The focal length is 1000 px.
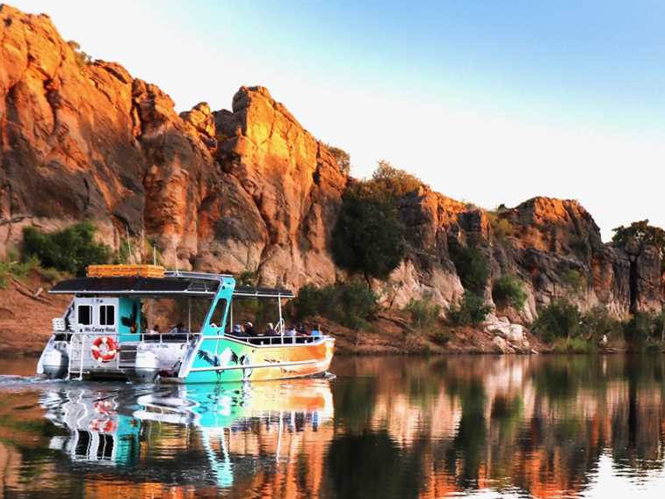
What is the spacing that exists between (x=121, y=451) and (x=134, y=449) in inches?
13.3

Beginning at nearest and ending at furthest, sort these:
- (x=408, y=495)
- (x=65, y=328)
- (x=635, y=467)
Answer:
(x=408, y=495)
(x=635, y=467)
(x=65, y=328)

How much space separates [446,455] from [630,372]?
156 feet

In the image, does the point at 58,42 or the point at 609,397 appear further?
the point at 58,42

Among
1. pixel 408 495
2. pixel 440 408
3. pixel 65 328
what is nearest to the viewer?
pixel 408 495

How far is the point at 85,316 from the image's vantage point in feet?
132

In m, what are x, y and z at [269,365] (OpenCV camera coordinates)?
(-2.71, 5.00, 43.17)

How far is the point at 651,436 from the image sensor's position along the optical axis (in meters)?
26.8

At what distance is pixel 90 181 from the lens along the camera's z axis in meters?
76.3

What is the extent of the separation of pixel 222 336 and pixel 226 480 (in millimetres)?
23278

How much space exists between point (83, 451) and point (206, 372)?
19.5 m

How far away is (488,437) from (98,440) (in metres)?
9.57

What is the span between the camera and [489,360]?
7852 cm

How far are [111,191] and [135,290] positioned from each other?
41933 millimetres

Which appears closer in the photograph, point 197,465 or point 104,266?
point 197,465

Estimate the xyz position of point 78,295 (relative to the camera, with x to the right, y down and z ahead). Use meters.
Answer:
(-10.17, 1.85, 40.47)

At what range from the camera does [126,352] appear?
39.7m

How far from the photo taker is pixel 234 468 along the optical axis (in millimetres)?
18572

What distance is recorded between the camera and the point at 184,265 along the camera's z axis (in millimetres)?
79844

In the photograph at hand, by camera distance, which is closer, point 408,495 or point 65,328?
point 408,495

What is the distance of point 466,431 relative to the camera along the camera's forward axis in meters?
26.1

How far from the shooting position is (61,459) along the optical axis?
19.0 m

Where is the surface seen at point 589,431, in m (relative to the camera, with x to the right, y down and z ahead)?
(7.01, 4.97, 27.24)
